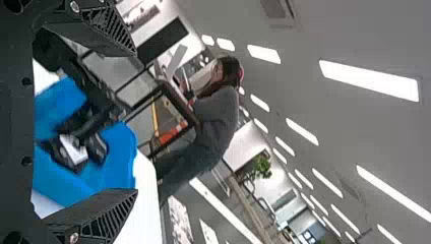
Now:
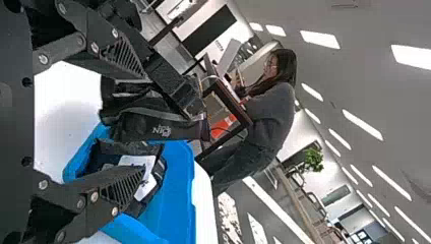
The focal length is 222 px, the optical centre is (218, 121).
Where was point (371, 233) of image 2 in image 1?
[314, 232]
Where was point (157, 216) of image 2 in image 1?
[96, 189]
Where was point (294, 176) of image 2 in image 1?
[245, 183]
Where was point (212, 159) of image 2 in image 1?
[162, 163]
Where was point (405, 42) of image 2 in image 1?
[331, 58]
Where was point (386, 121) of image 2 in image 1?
[320, 128]
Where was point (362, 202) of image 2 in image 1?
[306, 205]
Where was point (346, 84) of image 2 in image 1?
[287, 96]
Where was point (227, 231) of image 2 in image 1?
[178, 237]
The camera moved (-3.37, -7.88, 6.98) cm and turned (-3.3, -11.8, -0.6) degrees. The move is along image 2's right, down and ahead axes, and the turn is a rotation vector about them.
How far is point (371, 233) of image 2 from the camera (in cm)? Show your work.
In image 1: (314, 232)
Lens distortion: small
Corrected for the turn = (314, 232) rotated by (3.3, 11.8, 0.6) degrees = (369, 230)
Disparity in y = 230 − 233 = -3 px, too small to triangulate
Depth ≈ 675.4 cm
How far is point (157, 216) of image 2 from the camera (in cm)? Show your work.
In image 1: (96, 189)
Lens distortion: small
Corrected for the turn = (96, 189) rotated by (3.3, 11.8, 0.6) degrees = (151, 169)
Disparity in y = 169 − 216 = -47 px
Pixels from centre = 169 − 121 = 48 px
Depth = (focal length × move down − pixels from centre × move ahead) / disparity = (222 × (-7.88) − 48 × 6.98) / (-47) = (-1749.36 − 335.04) / (-47) = -2084.4 / (-47) = 44.3 cm
